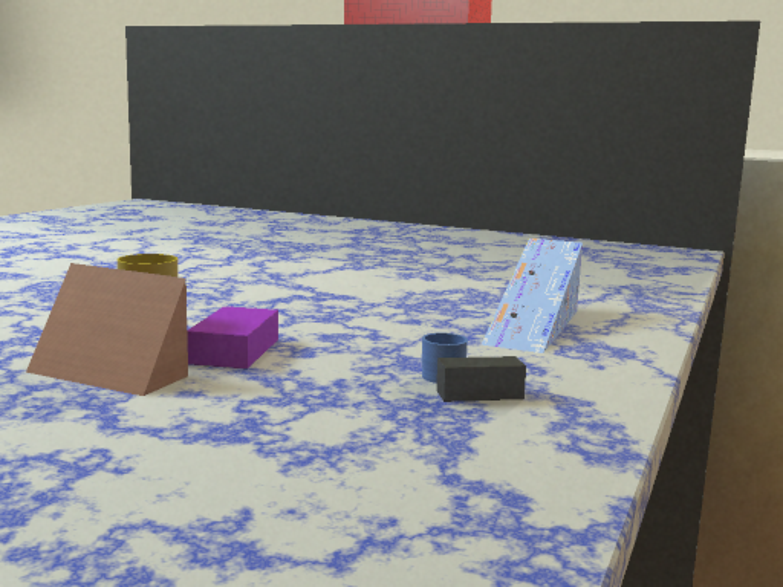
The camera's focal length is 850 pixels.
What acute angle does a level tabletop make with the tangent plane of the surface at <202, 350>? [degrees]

roughly 90 degrees

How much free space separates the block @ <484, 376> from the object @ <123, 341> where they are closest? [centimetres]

roughly 16.6 centimeters

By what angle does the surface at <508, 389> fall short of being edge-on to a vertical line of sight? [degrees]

roughly 0 degrees

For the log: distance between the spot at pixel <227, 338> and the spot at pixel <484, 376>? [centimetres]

roughly 18.0 centimeters

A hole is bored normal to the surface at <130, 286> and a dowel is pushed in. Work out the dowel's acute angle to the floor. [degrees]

roughly 34 degrees

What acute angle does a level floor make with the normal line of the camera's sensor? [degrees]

roughly 13 degrees

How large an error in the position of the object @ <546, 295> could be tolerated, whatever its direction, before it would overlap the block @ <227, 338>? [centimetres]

roughly 15.9 centimeters

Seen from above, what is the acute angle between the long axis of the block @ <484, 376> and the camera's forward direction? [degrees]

roughly 80 degrees

